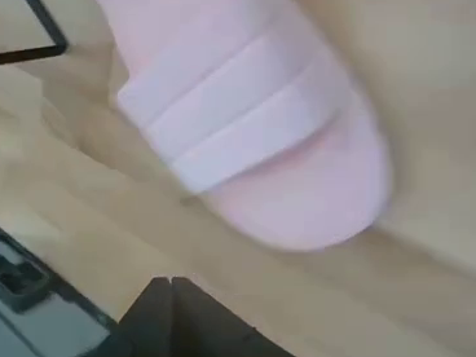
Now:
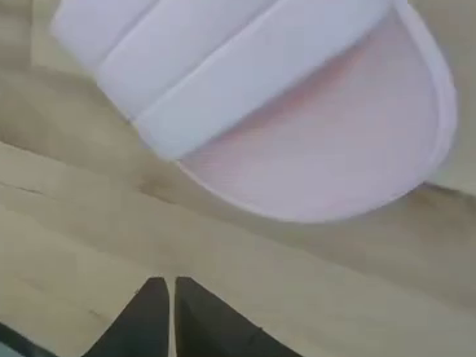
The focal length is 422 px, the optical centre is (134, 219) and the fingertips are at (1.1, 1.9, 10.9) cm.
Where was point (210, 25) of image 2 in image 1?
[223, 109]
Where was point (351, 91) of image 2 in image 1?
[324, 158]
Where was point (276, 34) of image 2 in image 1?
[265, 119]
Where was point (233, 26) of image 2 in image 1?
[238, 111]
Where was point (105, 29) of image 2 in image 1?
[152, 105]
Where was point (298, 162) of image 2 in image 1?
[283, 205]
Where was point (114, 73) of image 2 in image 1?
[158, 132]
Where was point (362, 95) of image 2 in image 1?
[331, 162]
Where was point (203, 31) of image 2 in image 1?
[218, 112]
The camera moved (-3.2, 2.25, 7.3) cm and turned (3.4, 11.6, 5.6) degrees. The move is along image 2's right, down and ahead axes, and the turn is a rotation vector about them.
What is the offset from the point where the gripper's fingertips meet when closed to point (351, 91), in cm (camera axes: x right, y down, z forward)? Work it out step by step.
Same point in image 1: (324, 158)
Lens distortion: small
With the camera's turn undone = (324, 158) rotated by (-3.4, -11.6, -5.6) degrees = (223, 174)
Parallax in x = 223 − 351 = -128 px
Pixels from centre = 223 − 134 = 89 px
Depth = (focal length × move right − pixels from centre × move ahead) / parallax = (422 × (-3.2) − 89 × 7.3) / (-128) = (-1350.4 − 649.7) / (-128) = -2000.1 / (-128) = 15.6 cm
Right of the camera = (x − centre x) × depth / focal length = (351 − 134) × 15.6 / 422 = 8.0 cm
Down from the camera = (y − centre y) × depth / focal length = (91 − 219) × 15.6 / 422 = -4.7 cm
Offset = (right, down, depth) − fingertips = (8.0, -4.7, 15.6) − (1.1, 1.9, 10.9) = (6.9, -6.6, 4.7) cm
Between the fingers? no
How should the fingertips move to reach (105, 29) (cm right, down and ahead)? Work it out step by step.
Same point in image 1: (152, 105)
Lens distortion: small
With the camera's turn undone = (152, 105) rotated by (-3.4, -11.6, -5.6) degrees = (56, 133)
Parallax in y = 133 − 29 = 104 px
Pixels from centre = 133 − 219 = -86 px
Depth = (focal length × move down − pixels from centre × move ahead) / parallax = (422 × 2.25 − (-86) × 7.3) / 104 = (949.5 − (-627.8)) / 104 = 1577.3 / 104 = 15.2 cm
Right of the camera = (x − centre x) × depth / focal length = (105 − 134) × 15.2 / 422 = -1.0 cm
Down from the camera = (y − centre y) × depth / focal length = (29 − 219) × 15.2 / 422 = -6.8 cm
Offset = (right, down, depth) − fingertips = (-1.0, -6.8, 15.2) − (1.1, 1.9, 10.9) = (-2.1, -8.7, 4.3) cm
Between the fingers? no
